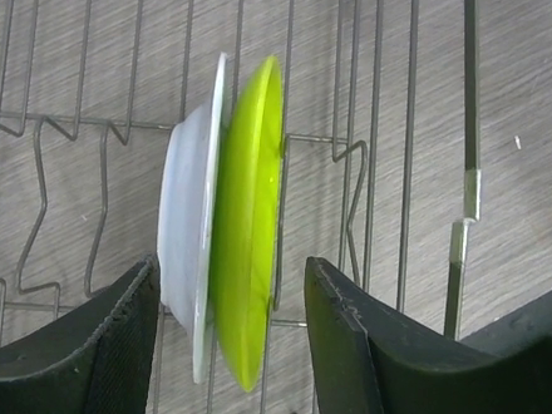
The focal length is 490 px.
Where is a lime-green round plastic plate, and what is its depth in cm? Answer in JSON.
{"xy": [249, 181], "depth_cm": 15.9}
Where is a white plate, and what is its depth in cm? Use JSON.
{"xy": [192, 153], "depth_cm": 18.4}
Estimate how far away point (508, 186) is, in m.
0.319
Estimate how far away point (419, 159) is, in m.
0.317
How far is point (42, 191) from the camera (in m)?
0.298
